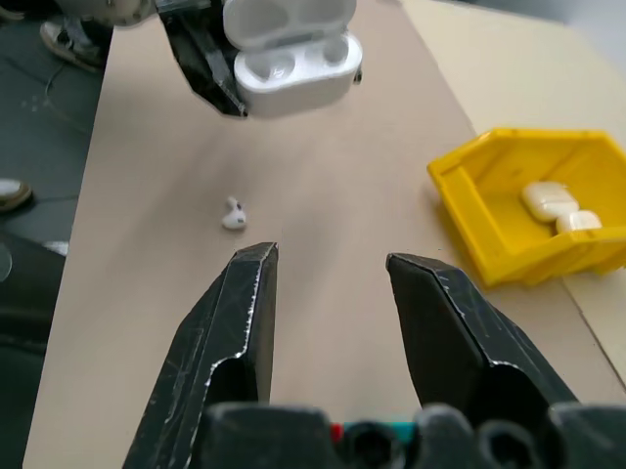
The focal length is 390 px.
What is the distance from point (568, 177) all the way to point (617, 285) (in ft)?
0.383

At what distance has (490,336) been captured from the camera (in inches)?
2.46

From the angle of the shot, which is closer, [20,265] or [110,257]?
[110,257]

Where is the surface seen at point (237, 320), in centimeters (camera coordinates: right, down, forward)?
(-1.2, 1.4, 6.4)

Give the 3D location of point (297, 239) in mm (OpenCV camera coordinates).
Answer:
(-7, 5, 292)

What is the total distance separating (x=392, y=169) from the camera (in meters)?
0.369

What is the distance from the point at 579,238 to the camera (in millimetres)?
277

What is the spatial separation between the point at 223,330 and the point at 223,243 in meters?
0.217

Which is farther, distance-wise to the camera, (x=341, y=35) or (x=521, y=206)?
(x=521, y=206)

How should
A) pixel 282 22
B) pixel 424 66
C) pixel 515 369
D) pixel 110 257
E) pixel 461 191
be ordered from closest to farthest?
pixel 515 369 < pixel 282 22 < pixel 110 257 < pixel 461 191 < pixel 424 66

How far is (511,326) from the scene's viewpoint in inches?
2.53

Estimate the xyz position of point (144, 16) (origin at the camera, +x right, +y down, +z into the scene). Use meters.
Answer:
(-0.115, -0.153, 0.269)

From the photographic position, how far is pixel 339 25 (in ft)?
0.483

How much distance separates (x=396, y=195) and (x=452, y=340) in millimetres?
292

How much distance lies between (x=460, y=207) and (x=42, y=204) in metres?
1.069

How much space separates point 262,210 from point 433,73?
14.22 inches

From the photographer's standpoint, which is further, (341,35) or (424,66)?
(424,66)

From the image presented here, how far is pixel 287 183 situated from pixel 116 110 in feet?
0.523

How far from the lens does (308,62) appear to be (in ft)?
0.486

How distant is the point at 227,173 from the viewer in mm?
316

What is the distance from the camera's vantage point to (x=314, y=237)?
0.297 meters

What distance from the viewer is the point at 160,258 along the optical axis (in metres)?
0.257

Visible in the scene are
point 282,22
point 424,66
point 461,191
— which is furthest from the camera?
point 424,66
